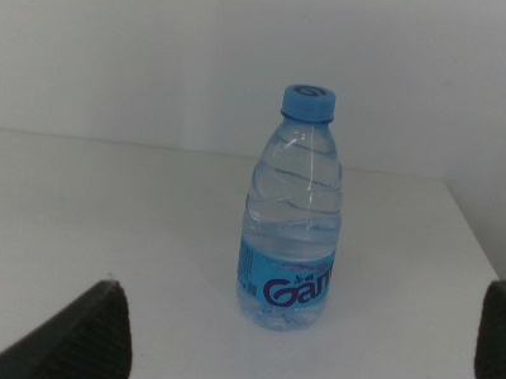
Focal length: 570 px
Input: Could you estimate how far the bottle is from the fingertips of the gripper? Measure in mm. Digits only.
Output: 235
